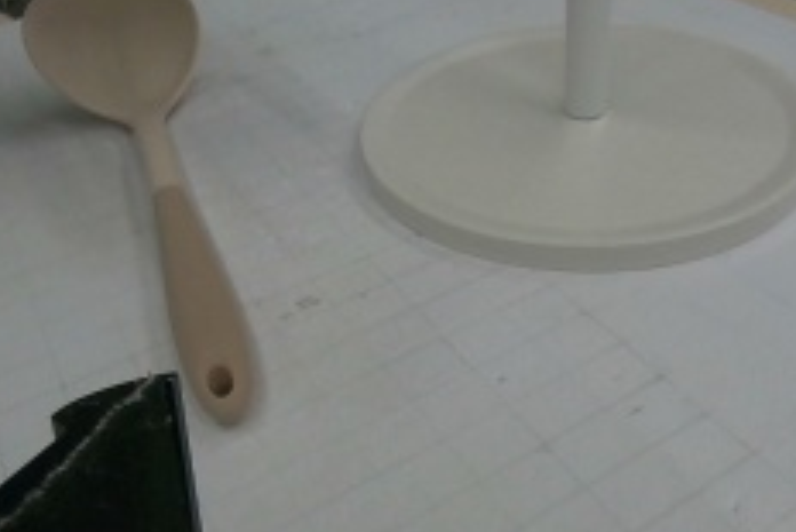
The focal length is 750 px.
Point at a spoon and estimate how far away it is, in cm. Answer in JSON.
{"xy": [111, 25], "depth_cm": 40.0}
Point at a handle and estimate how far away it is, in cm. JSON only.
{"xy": [207, 317], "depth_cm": 25.5}
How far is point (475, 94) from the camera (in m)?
0.370
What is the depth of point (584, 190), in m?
0.301
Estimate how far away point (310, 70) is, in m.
0.428
